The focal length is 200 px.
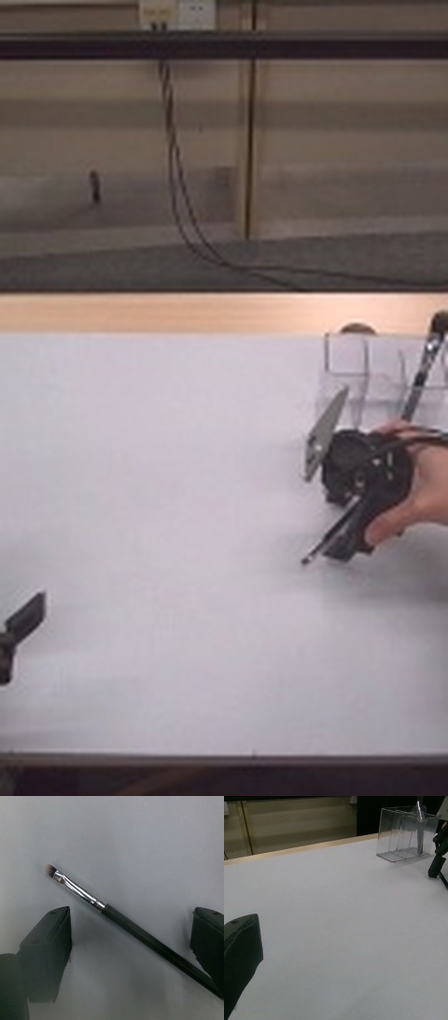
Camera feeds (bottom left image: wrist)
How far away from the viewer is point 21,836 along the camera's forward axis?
0.11 meters

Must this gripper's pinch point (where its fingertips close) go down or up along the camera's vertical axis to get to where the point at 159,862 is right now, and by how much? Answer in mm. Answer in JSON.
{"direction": "up", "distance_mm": 30}

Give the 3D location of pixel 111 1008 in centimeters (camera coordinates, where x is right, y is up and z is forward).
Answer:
(0.0, -5.4, 10.9)

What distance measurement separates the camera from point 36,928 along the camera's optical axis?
0.07 metres

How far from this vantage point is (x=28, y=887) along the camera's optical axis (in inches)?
4.29

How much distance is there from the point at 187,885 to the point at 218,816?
3.9 centimetres

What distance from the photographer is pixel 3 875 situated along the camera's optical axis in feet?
0.36

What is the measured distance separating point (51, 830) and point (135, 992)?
97mm

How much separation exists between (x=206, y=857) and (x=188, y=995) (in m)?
0.07

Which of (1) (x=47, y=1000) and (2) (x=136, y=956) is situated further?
(2) (x=136, y=956)

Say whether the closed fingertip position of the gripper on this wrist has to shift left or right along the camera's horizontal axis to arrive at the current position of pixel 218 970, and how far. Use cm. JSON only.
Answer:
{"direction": "right", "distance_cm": 2.8}

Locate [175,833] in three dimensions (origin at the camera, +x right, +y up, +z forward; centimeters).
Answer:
(3.3, 3.8, 10.4)

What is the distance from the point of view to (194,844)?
0.10 m

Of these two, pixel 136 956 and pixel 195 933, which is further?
pixel 136 956

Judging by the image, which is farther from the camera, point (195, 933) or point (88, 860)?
point (88, 860)

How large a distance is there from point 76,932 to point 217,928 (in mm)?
68

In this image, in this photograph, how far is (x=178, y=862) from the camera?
10.5cm

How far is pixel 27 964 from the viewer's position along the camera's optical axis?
0.06m

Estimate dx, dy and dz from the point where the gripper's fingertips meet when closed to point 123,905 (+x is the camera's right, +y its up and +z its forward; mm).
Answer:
(-4, 7, -5)

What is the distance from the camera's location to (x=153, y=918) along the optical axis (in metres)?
0.11

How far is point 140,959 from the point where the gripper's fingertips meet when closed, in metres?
0.02

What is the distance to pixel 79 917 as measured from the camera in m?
0.11

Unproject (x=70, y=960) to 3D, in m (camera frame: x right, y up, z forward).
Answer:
(-0.022, -0.028, 0.109)

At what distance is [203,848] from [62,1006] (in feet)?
0.37

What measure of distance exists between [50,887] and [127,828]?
5.1cm
